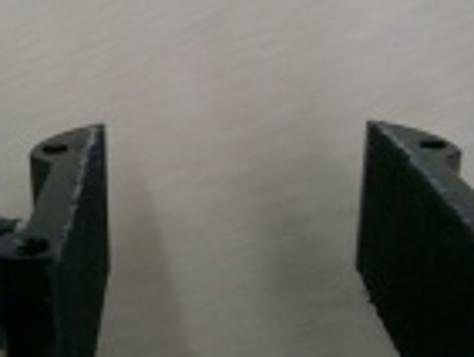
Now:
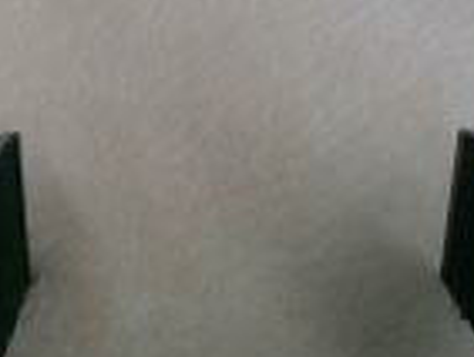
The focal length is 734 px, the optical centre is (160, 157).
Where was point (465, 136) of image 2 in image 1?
on the gripper
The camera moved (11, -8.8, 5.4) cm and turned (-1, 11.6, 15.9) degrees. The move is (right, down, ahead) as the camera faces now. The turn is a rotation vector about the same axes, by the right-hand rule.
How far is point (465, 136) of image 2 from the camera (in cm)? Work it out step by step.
In image 1: it moves with the camera, so can't triangulate
Depth by eye: about 9.0 cm
